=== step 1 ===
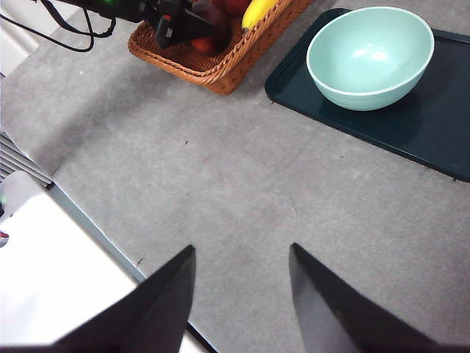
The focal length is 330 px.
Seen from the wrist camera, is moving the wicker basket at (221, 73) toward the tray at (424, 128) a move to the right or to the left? Right
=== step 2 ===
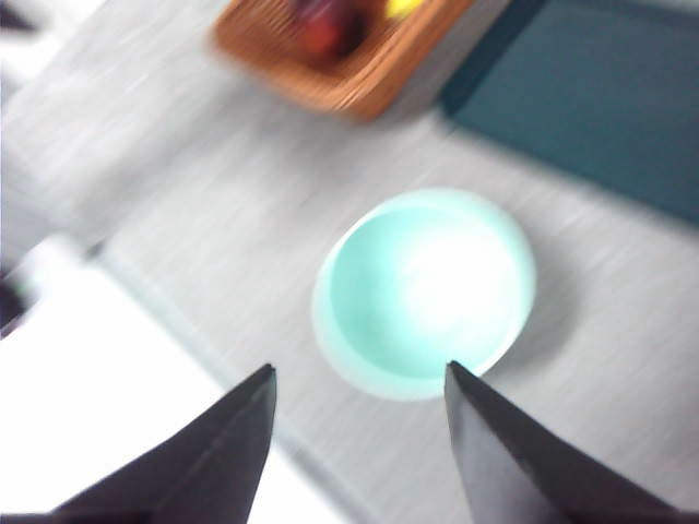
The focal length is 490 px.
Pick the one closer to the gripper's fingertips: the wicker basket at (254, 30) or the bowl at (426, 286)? The bowl
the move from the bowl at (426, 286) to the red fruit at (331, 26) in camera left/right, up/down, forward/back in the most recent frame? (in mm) Left by 69 millimetres, then up by 211 millimetres, then forward by 73 millimetres
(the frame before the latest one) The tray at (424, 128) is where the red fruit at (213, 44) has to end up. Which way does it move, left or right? Right
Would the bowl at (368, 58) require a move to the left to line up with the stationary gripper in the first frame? Yes
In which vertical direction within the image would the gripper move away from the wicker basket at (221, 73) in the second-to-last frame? Down
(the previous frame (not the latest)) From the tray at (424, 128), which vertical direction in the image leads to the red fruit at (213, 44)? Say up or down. Up
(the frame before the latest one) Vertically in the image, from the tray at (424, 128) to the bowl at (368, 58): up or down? Up
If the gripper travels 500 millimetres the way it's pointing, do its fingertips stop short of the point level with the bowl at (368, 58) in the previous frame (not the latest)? No
